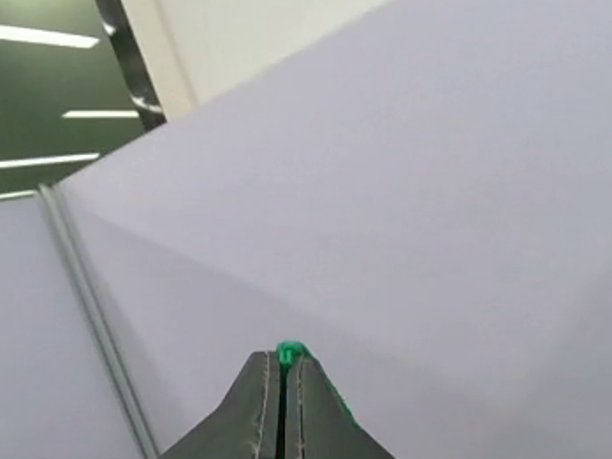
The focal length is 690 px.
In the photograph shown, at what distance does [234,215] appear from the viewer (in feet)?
3.30

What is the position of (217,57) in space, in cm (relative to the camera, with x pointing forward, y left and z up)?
(108.5, 13.7, 26.4)

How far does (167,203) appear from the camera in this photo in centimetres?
105.4

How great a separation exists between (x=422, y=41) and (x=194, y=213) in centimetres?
41.7

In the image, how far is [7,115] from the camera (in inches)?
102.58

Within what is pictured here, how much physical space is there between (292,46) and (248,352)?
0.46 m

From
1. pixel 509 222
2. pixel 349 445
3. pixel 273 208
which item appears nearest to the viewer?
pixel 349 445

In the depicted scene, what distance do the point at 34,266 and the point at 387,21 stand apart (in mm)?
672

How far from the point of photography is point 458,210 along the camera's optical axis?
2.801 ft

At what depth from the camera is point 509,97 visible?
800mm

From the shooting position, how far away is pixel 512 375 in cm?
85.9

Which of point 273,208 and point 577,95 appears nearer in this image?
point 577,95

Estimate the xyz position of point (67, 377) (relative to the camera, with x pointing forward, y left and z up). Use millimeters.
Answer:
(1089, 385, -238)

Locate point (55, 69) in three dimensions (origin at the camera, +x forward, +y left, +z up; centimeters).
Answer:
(245.0, 87.9, 55.9)

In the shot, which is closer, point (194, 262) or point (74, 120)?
point (194, 262)

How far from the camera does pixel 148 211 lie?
1.07 meters

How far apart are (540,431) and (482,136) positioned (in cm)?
37.7

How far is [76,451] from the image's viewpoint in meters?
1.06

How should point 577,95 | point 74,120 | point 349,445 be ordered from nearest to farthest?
point 349,445
point 577,95
point 74,120

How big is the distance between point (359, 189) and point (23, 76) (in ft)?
6.62

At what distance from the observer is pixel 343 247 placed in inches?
36.87

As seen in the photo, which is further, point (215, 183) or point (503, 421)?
point (215, 183)

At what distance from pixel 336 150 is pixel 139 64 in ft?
1.45
